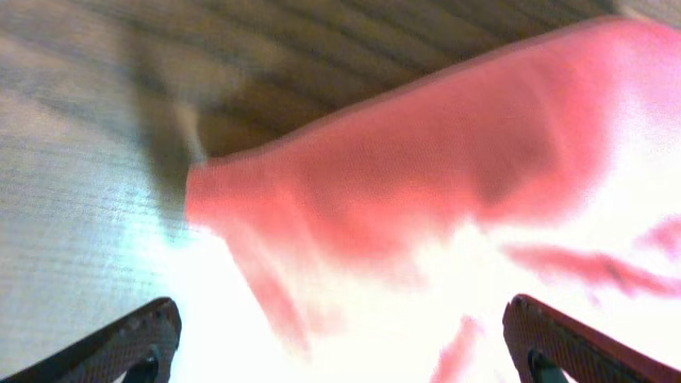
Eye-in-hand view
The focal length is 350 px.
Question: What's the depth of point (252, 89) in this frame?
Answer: It's roughly 0.113 m from the lens.

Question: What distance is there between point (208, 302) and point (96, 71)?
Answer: I'd say 0.088 m.

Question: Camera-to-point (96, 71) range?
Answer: About 0.102 m from the camera.

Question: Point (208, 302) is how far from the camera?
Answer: Somewhere near 0.135 m.

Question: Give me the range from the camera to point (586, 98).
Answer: 0.131 m, roughly.

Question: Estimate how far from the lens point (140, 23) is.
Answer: The depth is 0.100 m.

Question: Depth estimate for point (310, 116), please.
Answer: 0.120 m, roughly.

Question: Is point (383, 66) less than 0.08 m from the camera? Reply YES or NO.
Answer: NO

